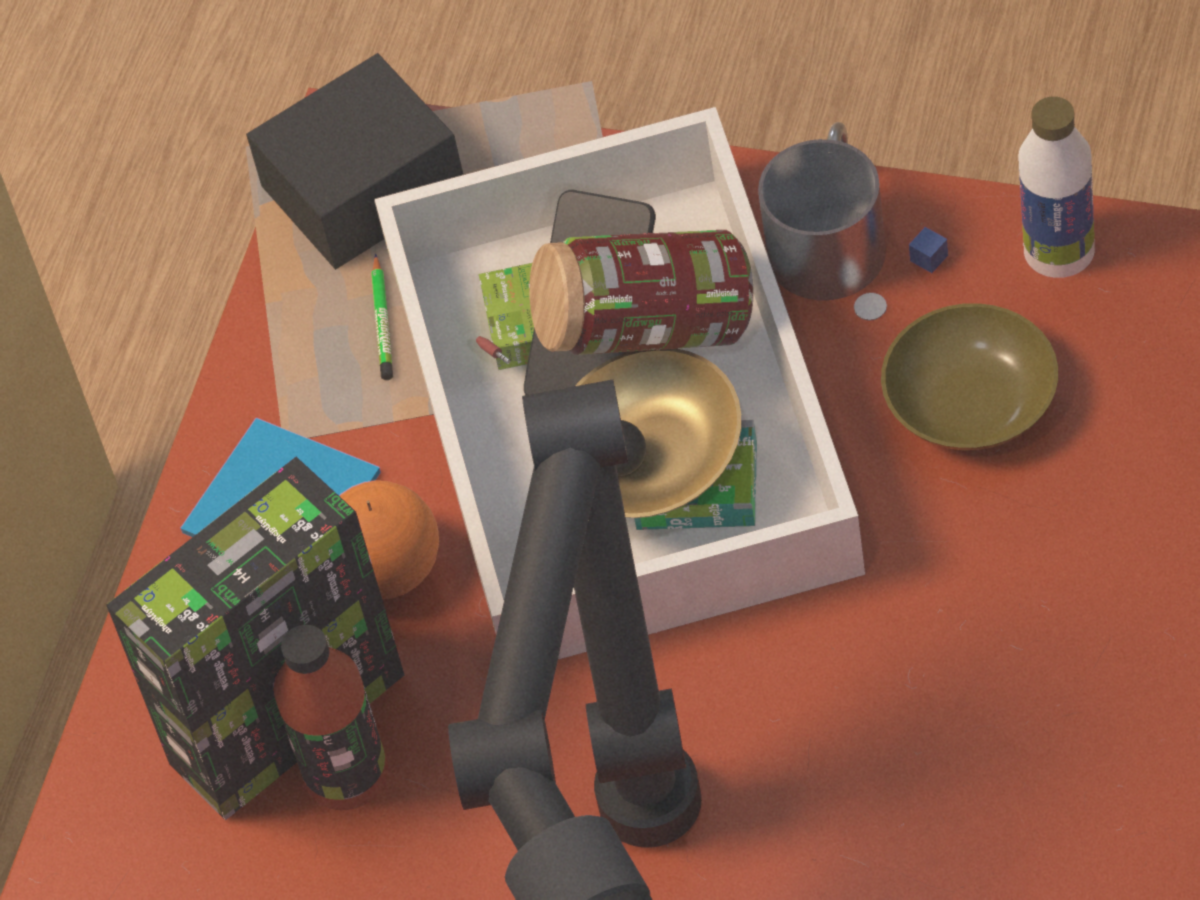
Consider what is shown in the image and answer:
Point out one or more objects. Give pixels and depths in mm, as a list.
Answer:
- bowl [672, 425]: 3034 mm
- box [239, 624]: 2806 mm

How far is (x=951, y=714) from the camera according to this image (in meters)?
2.924

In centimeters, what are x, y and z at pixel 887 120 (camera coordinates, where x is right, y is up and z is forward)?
(27.3, 31.3, 406.0)

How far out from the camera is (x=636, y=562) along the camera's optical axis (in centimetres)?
301.9

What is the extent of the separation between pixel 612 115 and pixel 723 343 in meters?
1.105

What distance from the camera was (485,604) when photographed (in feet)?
9.905

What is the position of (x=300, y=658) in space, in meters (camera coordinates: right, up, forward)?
(-0.197, -0.137, 2.809)

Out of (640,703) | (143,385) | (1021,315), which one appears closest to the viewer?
(640,703)

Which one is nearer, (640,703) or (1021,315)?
(640,703)

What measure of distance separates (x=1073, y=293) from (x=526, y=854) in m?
0.754

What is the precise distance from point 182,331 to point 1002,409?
117.9cm

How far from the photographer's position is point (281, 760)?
2.946 m

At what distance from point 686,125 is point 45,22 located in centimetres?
128.3

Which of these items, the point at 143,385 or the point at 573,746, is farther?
the point at 143,385

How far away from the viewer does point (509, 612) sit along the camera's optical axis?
2645 millimetres

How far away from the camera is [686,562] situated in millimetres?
2928

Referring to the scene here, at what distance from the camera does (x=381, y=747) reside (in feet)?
9.605

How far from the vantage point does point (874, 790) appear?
2897 mm
